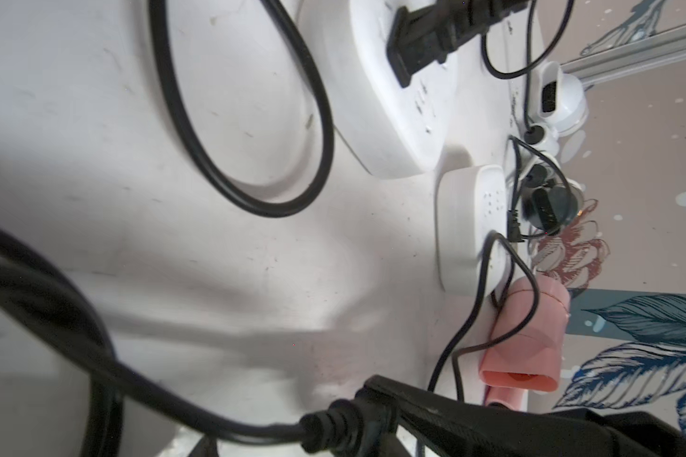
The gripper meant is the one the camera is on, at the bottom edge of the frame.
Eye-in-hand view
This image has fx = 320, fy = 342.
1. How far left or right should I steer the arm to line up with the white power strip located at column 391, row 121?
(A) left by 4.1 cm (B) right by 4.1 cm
B
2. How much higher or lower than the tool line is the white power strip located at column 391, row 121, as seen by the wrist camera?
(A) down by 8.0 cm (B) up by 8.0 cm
B
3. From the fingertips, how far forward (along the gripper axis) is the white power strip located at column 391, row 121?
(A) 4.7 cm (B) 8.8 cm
B
